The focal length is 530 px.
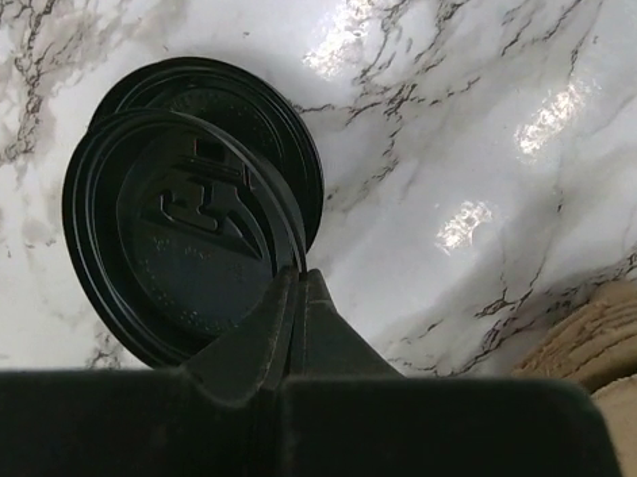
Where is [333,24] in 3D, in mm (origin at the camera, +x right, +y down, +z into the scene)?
(5, -74, 180)

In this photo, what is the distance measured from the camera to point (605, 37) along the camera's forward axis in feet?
0.540

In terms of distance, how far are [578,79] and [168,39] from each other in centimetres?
14.6

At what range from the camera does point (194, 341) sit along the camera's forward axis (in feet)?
0.648

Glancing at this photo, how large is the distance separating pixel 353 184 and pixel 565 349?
0.305ft

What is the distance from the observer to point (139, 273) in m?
0.200

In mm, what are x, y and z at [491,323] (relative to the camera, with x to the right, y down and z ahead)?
(71, 35, 218)

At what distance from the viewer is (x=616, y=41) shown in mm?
164

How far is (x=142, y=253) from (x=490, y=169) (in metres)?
0.131

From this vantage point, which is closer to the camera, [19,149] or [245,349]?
[245,349]

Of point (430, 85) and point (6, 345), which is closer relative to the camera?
point (430, 85)

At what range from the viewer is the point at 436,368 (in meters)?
0.233

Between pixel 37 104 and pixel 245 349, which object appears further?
pixel 37 104

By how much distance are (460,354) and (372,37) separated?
0.135 metres

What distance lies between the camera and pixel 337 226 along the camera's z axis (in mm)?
213

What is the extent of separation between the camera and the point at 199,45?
19.3 cm

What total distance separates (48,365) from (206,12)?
0.669 ft

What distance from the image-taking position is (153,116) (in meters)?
0.171

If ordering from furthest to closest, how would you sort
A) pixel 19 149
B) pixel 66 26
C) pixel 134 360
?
1. pixel 134 360
2. pixel 19 149
3. pixel 66 26

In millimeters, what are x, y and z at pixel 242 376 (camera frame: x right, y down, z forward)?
(-11, 19, 76)

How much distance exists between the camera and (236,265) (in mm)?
184

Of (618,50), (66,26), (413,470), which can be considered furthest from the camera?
(66,26)

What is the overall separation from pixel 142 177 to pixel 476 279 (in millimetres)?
133
